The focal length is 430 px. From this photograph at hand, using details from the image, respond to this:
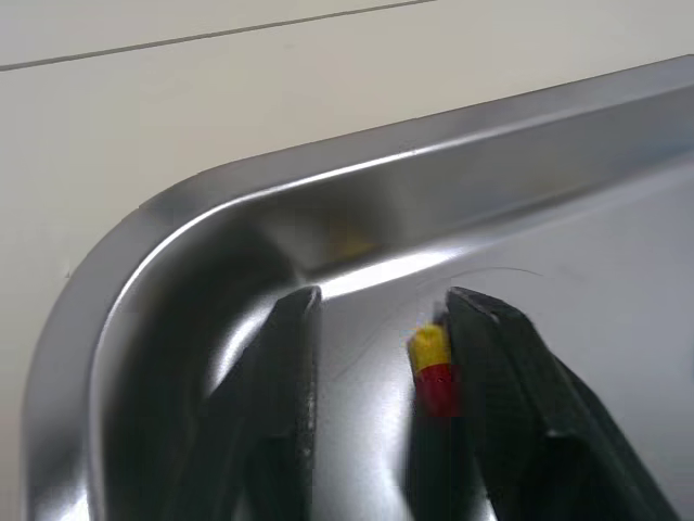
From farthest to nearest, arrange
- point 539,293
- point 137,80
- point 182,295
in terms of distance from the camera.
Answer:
1. point 137,80
2. point 539,293
3. point 182,295

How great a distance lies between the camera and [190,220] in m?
0.081

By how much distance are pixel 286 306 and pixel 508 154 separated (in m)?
0.066

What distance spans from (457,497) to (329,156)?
0.244ft

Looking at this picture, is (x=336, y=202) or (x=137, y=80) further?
(x=137, y=80)

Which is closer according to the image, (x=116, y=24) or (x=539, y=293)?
(x=539, y=293)

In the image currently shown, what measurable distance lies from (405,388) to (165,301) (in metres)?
0.054

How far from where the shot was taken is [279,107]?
132mm

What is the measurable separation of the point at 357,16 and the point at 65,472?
0.163 metres

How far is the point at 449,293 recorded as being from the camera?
0.101 metres

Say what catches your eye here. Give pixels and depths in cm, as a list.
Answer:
- red-yellow capsule (429, 368): 9.6 cm

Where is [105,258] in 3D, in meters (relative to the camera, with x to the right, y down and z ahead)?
(-0.044, 0.000, 0.077)

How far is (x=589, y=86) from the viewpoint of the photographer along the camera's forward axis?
11.1 cm

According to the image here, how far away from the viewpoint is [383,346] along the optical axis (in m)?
0.099

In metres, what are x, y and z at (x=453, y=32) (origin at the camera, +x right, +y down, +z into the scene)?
(0.039, -0.085, 0.160)

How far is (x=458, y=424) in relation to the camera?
9.1 cm

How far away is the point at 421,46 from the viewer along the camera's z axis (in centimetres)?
15.4

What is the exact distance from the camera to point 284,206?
8.8 cm
